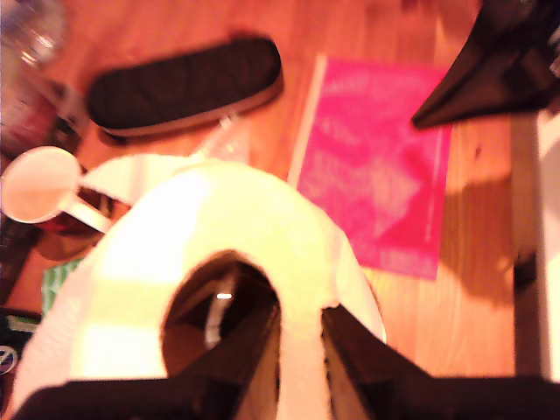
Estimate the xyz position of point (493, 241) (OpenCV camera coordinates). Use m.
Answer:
(0.208, 0.026, 0.399)

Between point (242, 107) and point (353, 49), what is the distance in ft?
0.539

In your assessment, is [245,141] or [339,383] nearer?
[339,383]

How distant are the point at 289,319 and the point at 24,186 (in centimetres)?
40.4

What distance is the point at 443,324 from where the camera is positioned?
1.233 feet

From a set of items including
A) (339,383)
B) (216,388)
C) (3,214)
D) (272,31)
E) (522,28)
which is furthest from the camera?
(272,31)

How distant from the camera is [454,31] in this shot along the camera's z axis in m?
0.500

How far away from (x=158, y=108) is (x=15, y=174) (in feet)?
0.526

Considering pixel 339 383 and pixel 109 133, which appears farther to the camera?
pixel 109 133

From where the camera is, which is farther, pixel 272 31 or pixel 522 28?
pixel 272 31

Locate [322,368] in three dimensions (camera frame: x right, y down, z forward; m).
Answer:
(0.009, 0.040, 0.102)

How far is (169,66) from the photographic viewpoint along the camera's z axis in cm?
47.2

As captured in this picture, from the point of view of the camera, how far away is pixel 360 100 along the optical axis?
477 millimetres

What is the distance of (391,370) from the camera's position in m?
0.081

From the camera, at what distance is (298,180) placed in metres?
0.447

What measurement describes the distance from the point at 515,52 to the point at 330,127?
0.252 meters

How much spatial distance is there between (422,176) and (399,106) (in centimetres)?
9.4

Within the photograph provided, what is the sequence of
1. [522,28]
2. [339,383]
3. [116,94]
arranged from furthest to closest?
[116,94] → [522,28] → [339,383]

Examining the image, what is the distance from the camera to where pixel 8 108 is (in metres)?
0.396

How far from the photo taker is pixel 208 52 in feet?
1.553

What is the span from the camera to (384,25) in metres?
0.516

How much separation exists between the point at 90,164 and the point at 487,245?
0.460 meters

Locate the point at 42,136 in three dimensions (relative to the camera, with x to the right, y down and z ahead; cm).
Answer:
(-27.1, -8.8, 44.2)
